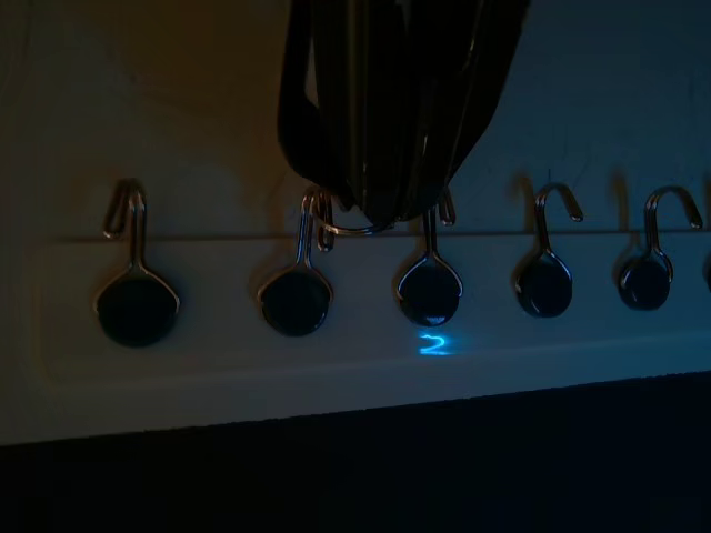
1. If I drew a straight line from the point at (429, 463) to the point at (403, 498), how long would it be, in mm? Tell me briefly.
From the point at (429, 463) to the point at (403, 498) it is 14 mm.
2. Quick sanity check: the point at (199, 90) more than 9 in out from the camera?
nope
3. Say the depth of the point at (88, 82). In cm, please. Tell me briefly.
The camera is separated from the point at (88, 82) by 11.3 cm.
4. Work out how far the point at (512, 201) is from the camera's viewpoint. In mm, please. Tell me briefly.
The distance from the camera to the point at (512, 201) is 146 mm.
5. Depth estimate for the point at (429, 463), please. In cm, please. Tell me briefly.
Along the camera's viewing axis, the point at (429, 463) is 14.7 cm out.
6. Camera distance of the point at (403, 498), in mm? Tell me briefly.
Measured from the camera, the point at (403, 498) is 146 mm away.
